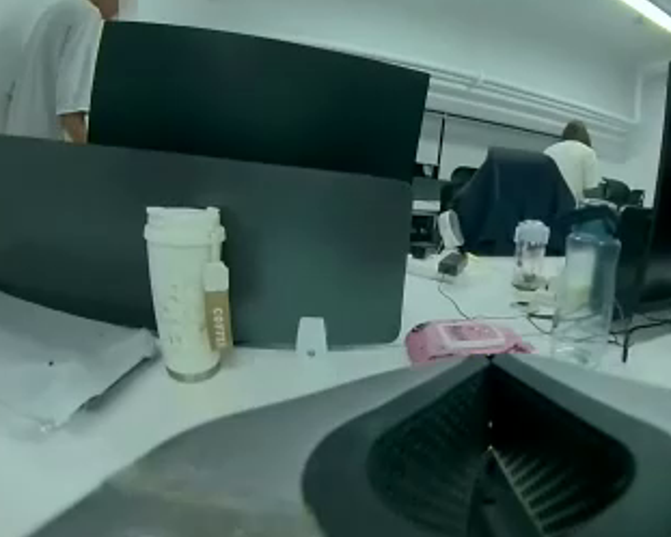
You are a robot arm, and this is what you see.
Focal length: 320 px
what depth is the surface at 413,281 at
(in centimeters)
It's roughly 79.5 cm from the lens.
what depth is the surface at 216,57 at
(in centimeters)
It's roughly 50.4 cm from the lens.
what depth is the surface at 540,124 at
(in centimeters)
It's roughly 279.7 cm from the lens.
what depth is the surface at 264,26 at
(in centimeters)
It's roughly 274.0 cm from the lens.
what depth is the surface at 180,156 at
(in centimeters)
It's roughly 41.9 cm from the lens.
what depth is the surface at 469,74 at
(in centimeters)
It's roughly 242.3 cm from the lens.
